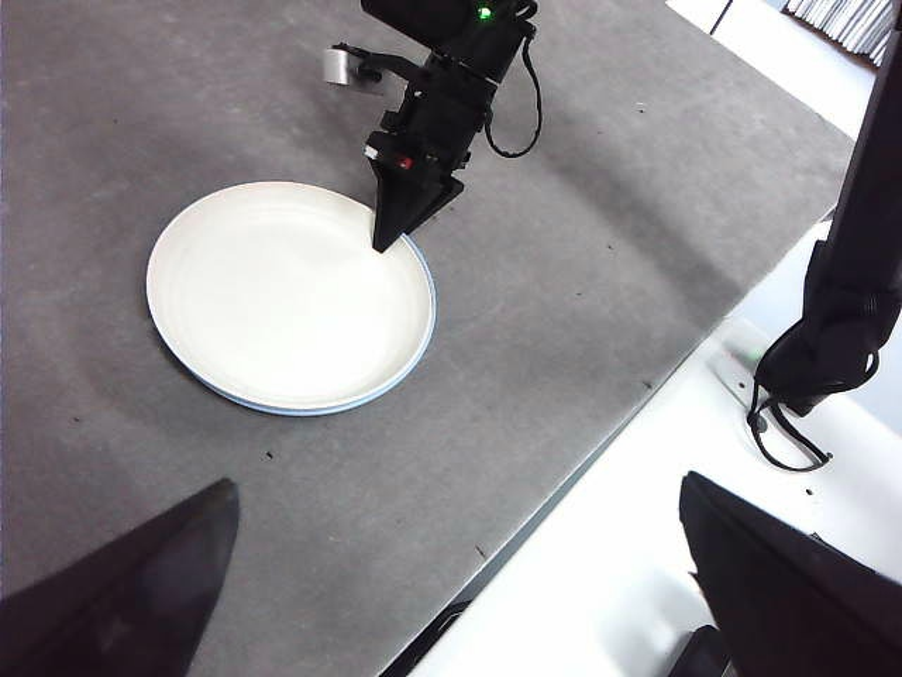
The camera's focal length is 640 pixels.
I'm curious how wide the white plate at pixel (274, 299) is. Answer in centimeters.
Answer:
21.5cm, roughly.
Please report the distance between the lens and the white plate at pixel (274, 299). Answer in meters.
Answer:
The depth is 0.499m.
